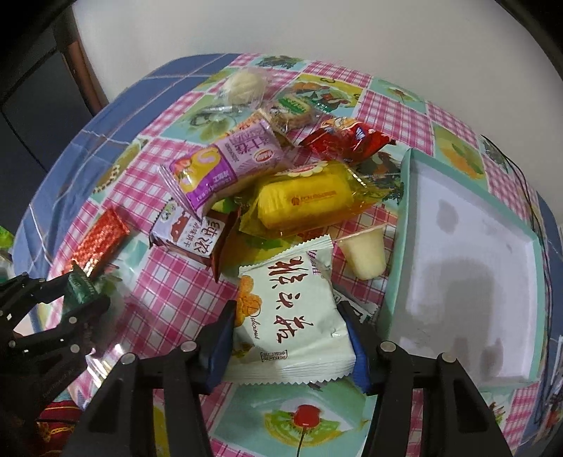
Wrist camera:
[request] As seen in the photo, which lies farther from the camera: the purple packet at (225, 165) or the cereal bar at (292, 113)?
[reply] The cereal bar.
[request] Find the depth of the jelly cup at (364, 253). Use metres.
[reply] 0.149 metres.
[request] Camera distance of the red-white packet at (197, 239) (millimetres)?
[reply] 154 millimetres.
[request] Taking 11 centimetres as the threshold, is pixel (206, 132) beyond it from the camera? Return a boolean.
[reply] True
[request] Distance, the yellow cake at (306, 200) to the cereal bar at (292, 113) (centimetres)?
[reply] 14.7 centimetres.
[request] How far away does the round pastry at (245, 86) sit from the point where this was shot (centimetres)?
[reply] 22.7 centimetres.
